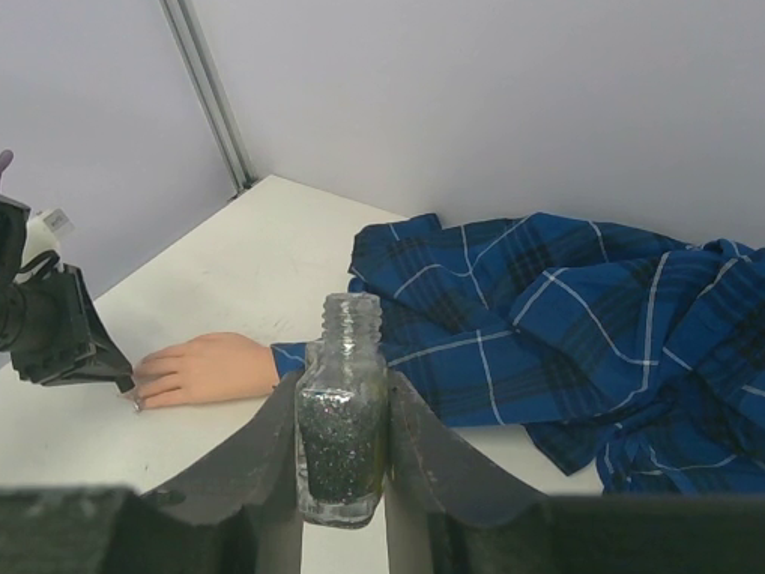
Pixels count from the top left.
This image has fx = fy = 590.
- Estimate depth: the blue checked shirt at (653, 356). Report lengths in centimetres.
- 42.2 cm.
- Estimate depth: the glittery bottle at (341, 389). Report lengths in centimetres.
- 10.8 cm.
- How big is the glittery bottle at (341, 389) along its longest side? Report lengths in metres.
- 0.046 m.
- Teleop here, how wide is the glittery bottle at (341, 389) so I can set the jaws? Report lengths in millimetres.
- 17 mm.
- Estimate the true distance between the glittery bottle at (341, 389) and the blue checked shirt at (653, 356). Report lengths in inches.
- 15.1 in.
